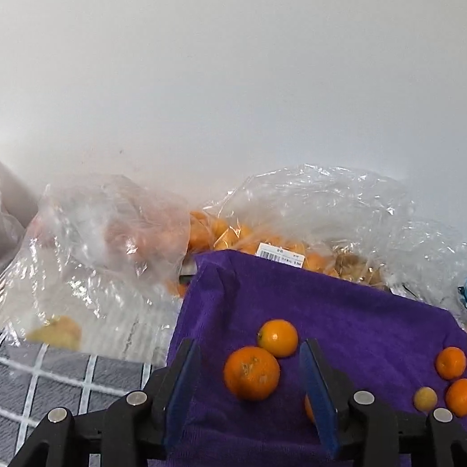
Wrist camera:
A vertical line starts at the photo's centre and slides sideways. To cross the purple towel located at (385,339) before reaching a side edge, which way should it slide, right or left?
right

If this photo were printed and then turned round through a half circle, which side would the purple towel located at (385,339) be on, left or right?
left

